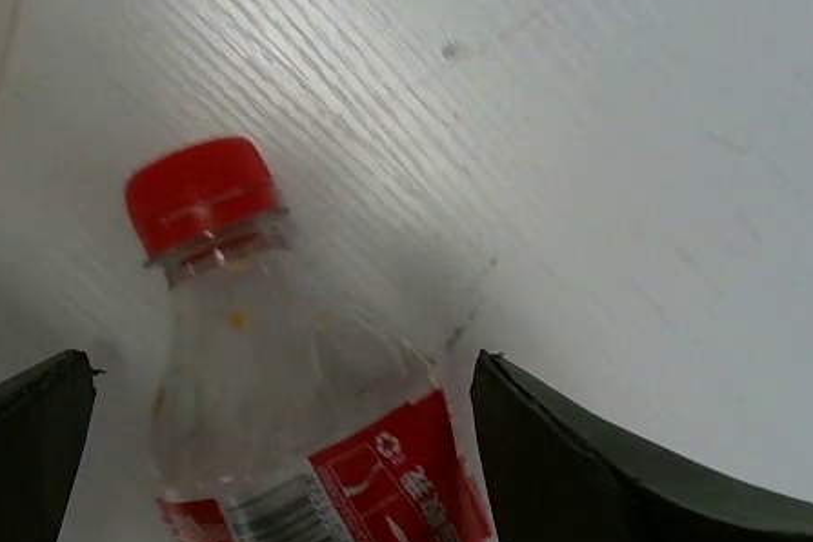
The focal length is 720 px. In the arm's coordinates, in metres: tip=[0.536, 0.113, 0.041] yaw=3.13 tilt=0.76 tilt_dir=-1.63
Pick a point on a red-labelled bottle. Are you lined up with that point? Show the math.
Red-labelled bottle: pixel (321, 502)
Where the gripper would land if lowered vertically: (281, 366)
Error right in the image ≈ 0.006 m
Error up in the image ≈ -0.017 m
Image right, in the arm's axes = (cos(yaw), sin(yaw)) = (cos(3.13), sin(3.13)) = (-1.000, 0.012)
Image up, in the arm's axes = (-sin(yaw), cos(yaw)) = (-0.012, -1.000)
Move = error right × image right + error up × image up = 0.006 × (-1.000, 0.012) + (-0.017) × (-0.012, -1.000) = (-0.006, 0.017) m
New position = tip + move = (0.536, 0.113) + (-0.006, 0.017) = (0.530, 0.130) m
Length of the move = √((-0.006)² + 0.017²) = 0.018 m
Lined up (within 0.02 m)? 0.018 < 0.02, so yes
